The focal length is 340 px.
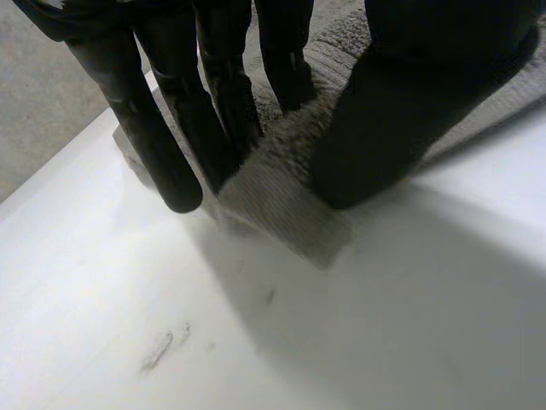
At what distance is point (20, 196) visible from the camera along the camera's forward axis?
531 mm

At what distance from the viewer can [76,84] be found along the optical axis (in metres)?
0.560
